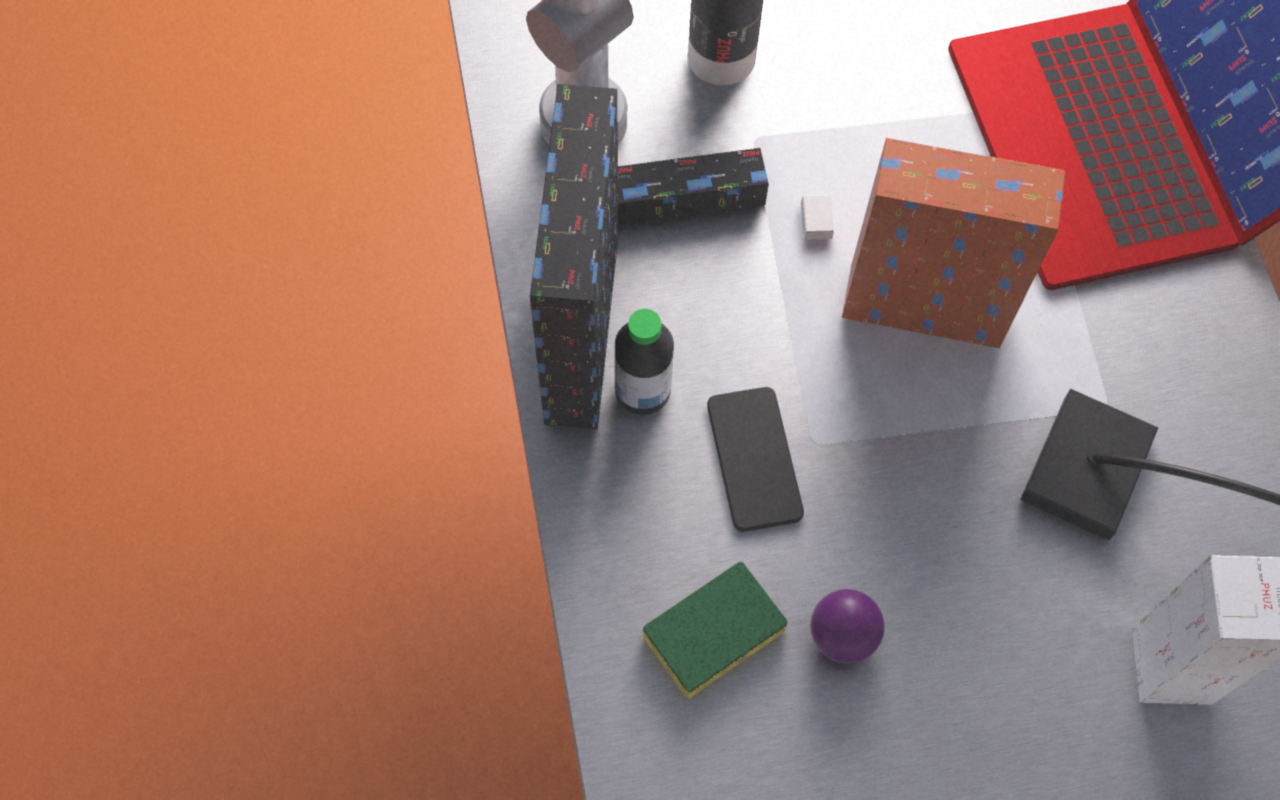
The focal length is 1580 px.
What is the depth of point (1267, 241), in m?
2.00
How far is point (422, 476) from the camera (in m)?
2.21
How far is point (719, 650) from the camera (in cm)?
141.9
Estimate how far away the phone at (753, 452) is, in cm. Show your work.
Real size ≈ 14.0 cm
Edges: (740, 391), (770, 526)
Size in the image = √((770 − 740)² + (526 − 391)²) = 138 px
Distance = focal length × real size ÷ size in the image = 1580 × 14.0 ÷ 138 = 160.3 cm
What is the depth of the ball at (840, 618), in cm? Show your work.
Real size ≈ 6.5 cm
Edges: (821, 599), (873, 652)
Size in the image = √((873 − 821)² + (652 − 599)²) = 74 px
Distance = focal length × real size ÷ size in the image = 1580 × 6.5 ÷ 74 = 138.8 cm
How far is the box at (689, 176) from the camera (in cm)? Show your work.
Real size ≈ 5.7 cm
Edges: (687, 157), (694, 213)
Size in the image = √((694 − 687)² + (213 − 157)²) = 56 px
Distance = focal length × real size ÷ size in the image = 1580 × 5.7 ÷ 56 = 160.8 cm
